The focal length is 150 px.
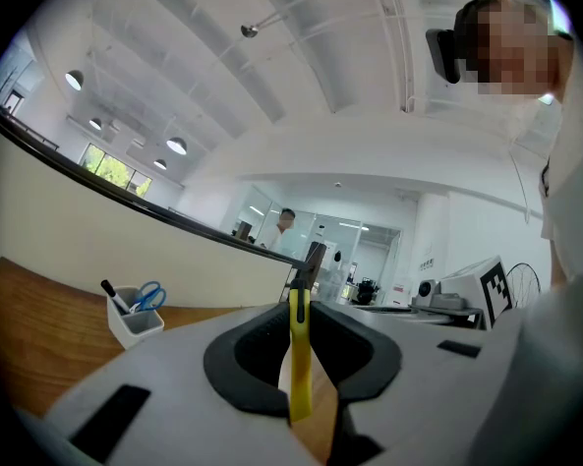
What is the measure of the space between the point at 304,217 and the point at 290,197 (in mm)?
858

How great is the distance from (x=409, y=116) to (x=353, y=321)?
2638 millimetres

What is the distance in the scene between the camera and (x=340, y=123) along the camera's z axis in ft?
6.39

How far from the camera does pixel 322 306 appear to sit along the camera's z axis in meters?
0.10

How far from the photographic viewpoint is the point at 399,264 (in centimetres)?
255.4

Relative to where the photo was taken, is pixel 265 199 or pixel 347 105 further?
pixel 265 199

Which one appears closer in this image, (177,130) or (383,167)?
(383,167)

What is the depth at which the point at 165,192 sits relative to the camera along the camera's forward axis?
4.21 m

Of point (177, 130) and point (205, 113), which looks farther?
point (177, 130)

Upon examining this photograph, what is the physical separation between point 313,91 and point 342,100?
52.8 cm

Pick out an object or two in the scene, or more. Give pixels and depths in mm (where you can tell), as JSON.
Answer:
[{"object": "yellow utility knife", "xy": [299, 357], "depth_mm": 90}, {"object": "cream half-wall", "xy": [83, 235]}]

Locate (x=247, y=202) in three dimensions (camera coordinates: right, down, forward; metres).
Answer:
(-1.144, -0.796, 3.706)

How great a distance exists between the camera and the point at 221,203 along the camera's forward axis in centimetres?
316.6

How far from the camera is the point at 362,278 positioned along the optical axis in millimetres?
3786

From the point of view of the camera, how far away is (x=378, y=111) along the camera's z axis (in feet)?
5.40

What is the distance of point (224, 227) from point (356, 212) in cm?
307.0

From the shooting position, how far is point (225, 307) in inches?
22.91

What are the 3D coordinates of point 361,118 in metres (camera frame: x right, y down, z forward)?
(1.047, -1.744, 1.770)
